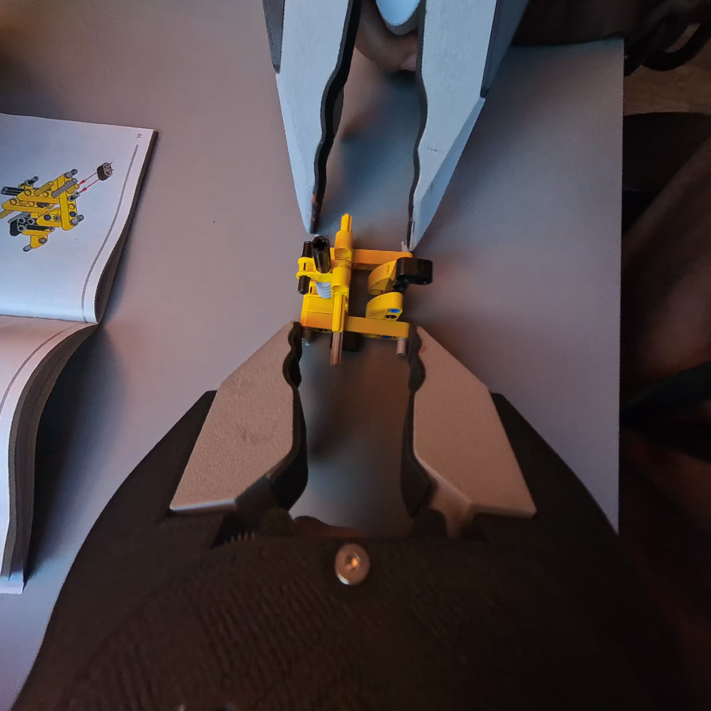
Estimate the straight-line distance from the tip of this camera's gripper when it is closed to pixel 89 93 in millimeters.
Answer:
216

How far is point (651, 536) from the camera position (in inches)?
5.35

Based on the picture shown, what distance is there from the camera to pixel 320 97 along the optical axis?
124mm

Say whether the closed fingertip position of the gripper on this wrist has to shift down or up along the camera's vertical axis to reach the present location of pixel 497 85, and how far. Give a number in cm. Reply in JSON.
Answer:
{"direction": "up", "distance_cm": 16.1}

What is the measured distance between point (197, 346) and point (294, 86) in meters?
0.123

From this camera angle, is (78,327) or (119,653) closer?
(119,653)

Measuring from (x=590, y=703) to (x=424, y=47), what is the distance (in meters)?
0.177

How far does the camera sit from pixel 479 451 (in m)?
0.074

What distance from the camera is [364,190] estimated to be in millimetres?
173

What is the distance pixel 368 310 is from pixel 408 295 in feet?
0.096

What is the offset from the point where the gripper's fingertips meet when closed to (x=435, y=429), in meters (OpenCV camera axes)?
(0.022, 0.035, -0.073)

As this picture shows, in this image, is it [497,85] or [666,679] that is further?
[497,85]

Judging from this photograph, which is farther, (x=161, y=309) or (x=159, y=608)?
(x=161, y=309)

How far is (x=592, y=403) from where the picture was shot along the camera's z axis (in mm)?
151

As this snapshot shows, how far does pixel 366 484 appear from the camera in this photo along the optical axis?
139mm

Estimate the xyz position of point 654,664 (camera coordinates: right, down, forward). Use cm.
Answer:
(4.3, 4.4, 4.3)

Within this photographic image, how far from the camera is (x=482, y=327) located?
0.519 feet

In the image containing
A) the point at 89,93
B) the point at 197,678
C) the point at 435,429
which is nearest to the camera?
the point at 197,678

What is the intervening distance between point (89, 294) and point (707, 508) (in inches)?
11.46

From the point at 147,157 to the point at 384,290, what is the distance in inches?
6.22

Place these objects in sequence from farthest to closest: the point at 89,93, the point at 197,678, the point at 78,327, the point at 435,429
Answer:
the point at 89,93 > the point at 78,327 > the point at 435,429 > the point at 197,678

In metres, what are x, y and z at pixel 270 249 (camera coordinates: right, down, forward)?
(-0.046, -0.058, 0.163)

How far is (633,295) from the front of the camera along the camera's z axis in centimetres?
17.2

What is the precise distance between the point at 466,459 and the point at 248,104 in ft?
0.754

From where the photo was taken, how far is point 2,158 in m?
0.166

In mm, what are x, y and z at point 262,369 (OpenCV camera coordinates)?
(-32, 5, 101)

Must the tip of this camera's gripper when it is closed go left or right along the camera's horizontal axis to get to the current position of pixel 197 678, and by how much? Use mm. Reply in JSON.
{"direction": "left", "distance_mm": 20}
